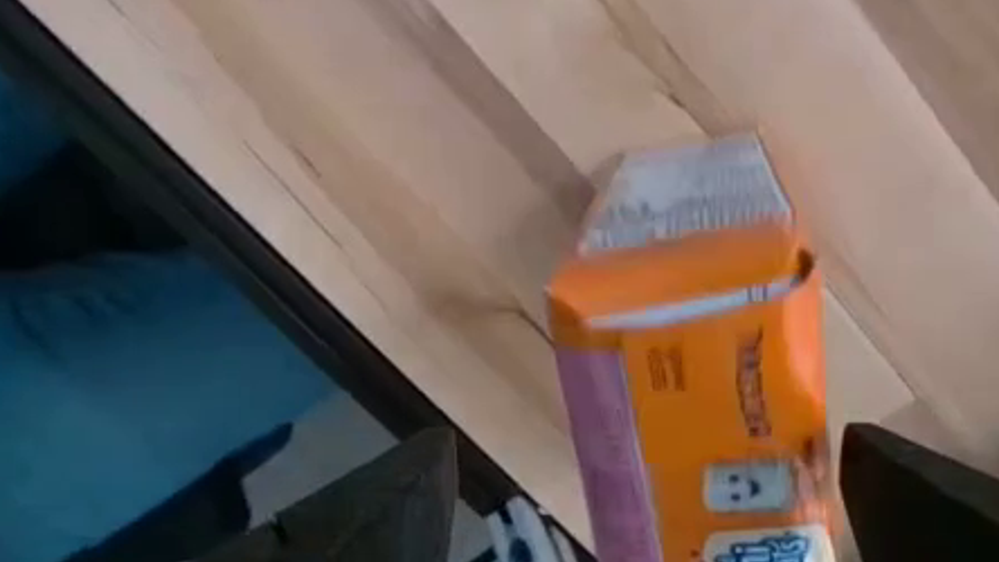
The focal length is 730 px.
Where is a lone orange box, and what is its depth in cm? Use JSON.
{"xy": [705, 448], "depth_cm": 11.3}
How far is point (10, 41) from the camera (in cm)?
22.8
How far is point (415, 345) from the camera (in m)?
0.26
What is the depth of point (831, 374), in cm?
24.3
